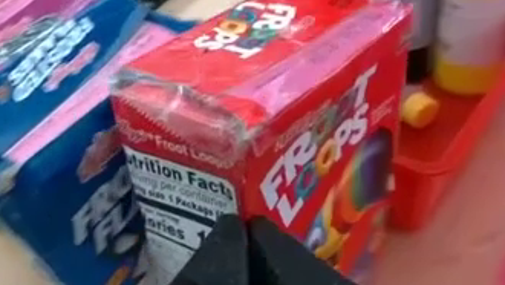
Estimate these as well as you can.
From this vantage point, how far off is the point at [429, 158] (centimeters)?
Maybe 24.2 centimetres.
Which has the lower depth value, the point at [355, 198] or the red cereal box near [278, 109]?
That would be the red cereal box near [278, 109].
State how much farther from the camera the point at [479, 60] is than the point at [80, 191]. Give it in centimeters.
Approximately 12.8 centimetres.
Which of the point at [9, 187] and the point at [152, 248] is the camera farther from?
It's the point at [152, 248].
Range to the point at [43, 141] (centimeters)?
Around 11.2 centimetres.
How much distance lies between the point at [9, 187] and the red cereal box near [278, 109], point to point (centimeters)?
My estimate is 6.1 centimetres.
